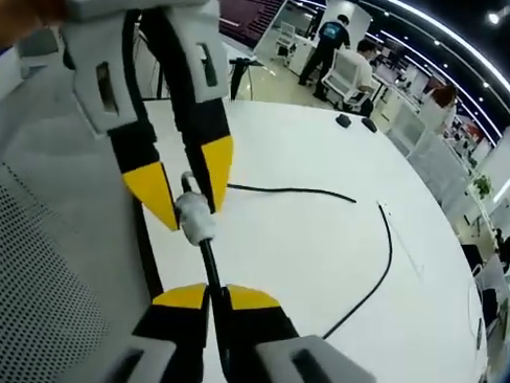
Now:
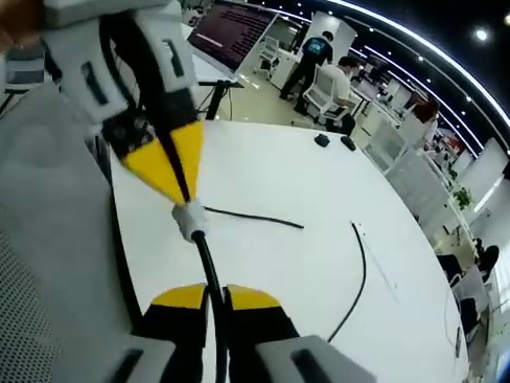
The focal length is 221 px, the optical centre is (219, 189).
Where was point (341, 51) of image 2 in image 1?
[357, 36]
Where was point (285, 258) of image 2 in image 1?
[312, 237]
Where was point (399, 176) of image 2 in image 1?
[420, 161]
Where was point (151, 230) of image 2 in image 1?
hidden
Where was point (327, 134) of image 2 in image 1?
[348, 115]
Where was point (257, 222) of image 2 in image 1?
[282, 199]
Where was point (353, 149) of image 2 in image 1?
[375, 130]
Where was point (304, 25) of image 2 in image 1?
[319, 11]
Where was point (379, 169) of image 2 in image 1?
[401, 152]
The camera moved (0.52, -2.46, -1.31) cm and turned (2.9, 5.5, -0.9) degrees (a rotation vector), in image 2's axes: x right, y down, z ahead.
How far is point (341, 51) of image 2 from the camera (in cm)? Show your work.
Same point in image 1: (357, 36)
Lens distortion: too large to triangulate
Depth ≈ 429.1 cm
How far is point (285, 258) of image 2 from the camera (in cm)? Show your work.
Same point in image 1: (312, 237)
Lens distortion: too large to triangulate
Depth ≈ 39.0 cm
